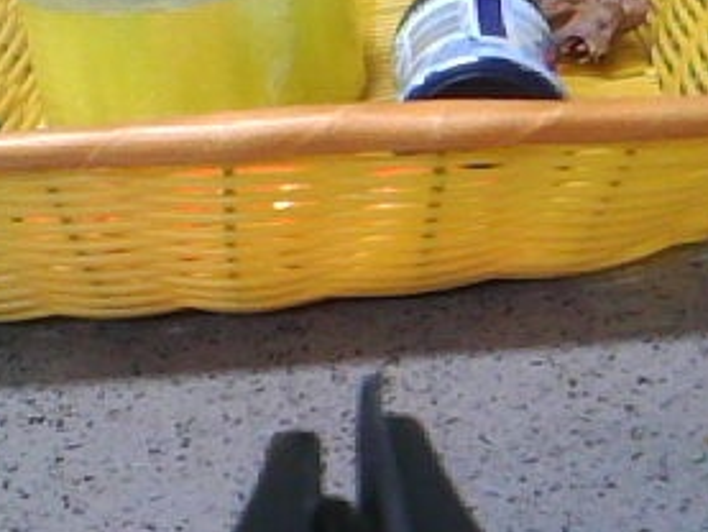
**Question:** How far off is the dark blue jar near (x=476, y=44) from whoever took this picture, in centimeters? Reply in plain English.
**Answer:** Looking through the camera, the dark blue jar near (x=476, y=44) is about 31.9 cm away.

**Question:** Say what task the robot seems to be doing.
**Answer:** Reaching toward a basket of items

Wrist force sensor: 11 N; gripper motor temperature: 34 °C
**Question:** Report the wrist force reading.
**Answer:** 11 N

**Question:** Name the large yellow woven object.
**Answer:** A basket

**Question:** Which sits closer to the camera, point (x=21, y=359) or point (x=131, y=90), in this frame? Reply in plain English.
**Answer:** Looking at point (x=21, y=359) and point (x=131, y=90), what sits nearer the lens is point (x=21, y=359).

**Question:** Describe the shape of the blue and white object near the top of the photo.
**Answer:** Cylindrical

